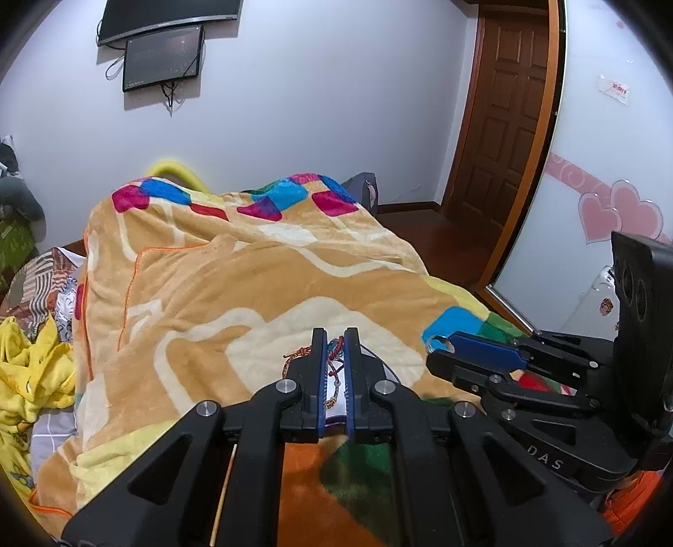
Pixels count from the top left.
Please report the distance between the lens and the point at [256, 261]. The point at [256, 261] is at a depth of 34.4 centimeters.
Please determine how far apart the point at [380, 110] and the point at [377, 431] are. The distance of the point at [380, 110] from the point at [377, 431] is about 177.2 centimeters.
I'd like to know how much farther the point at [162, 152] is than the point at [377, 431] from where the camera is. How much farther the point at [162, 152] is than the point at [377, 431] from the camera: 93.5 centimeters.
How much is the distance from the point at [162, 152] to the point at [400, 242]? Going straight from the point at [162, 152] to the point at [400, 242] covers 123.6 centimeters.
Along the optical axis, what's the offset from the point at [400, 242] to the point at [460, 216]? The offset in depth of the point at [460, 216] relative to the point at [400, 242] is 132.0 centimeters.
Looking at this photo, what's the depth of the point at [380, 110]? Measured from the camera, the point at [380, 110] is 143.3 centimeters away.
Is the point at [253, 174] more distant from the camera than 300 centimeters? No
